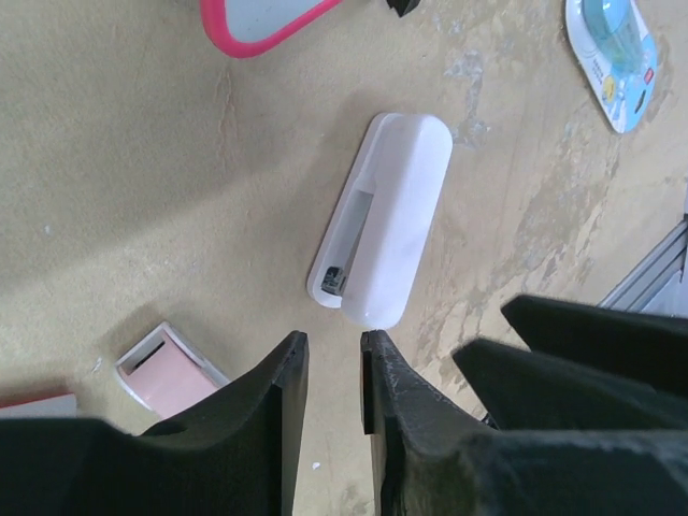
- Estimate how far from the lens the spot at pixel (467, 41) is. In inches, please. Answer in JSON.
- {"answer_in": 10.2}
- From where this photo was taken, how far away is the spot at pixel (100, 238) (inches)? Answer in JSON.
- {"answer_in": 7.1}
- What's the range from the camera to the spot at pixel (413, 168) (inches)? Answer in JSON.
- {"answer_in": 8.3}
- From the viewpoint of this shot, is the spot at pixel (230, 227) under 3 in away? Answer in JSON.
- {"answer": false}
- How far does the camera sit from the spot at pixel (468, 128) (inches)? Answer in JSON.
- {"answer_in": 11.0}
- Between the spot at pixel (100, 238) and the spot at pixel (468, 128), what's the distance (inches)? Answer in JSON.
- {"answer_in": 8.2}
